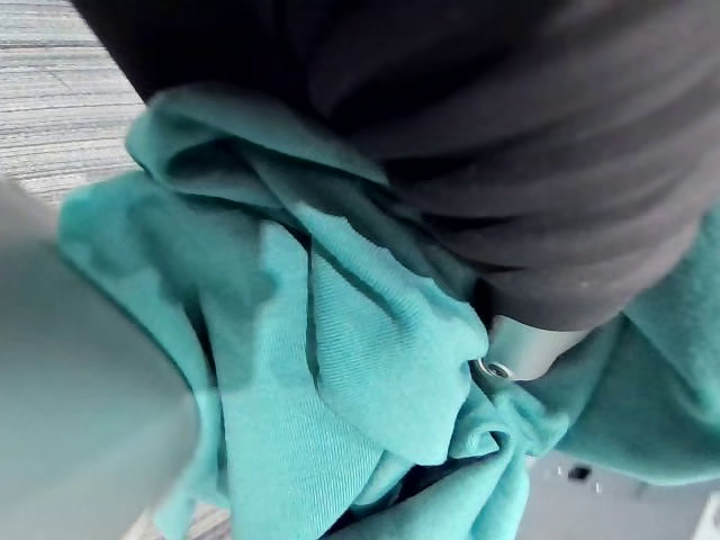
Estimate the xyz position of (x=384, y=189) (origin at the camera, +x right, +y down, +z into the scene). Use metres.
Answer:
(0.003, -0.020, 0.074)

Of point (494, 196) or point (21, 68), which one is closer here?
point (494, 196)

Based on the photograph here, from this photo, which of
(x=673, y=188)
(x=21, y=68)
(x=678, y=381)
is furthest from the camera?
(x=21, y=68)

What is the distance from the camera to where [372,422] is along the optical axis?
73mm

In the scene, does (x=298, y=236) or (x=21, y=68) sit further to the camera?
(x=21, y=68)

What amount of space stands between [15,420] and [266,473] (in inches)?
1.93

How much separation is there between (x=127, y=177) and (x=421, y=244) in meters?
0.069

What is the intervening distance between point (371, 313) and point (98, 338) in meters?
0.060

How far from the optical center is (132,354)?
2.94 inches

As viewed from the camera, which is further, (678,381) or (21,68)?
(21,68)

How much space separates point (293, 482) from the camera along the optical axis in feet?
0.254

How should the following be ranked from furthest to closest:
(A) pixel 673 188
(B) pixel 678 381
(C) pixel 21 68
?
1. (C) pixel 21 68
2. (B) pixel 678 381
3. (A) pixel 673 188

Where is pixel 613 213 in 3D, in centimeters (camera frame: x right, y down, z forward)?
(4.7, -1.3, 6.5)

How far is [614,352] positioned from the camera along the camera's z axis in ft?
0.312

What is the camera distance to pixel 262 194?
0.073m

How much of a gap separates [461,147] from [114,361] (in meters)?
0.084

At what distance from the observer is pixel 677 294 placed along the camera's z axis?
0.265 feet

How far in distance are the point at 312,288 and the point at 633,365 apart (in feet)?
0.288

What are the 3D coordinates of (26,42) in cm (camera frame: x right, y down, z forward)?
(-59.1, -41.0, 56.2)

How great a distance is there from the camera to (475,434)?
0.274 feet

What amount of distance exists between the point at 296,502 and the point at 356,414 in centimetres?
2.7

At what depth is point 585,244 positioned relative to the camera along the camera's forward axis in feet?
0.225

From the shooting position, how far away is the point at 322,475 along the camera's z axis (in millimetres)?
76
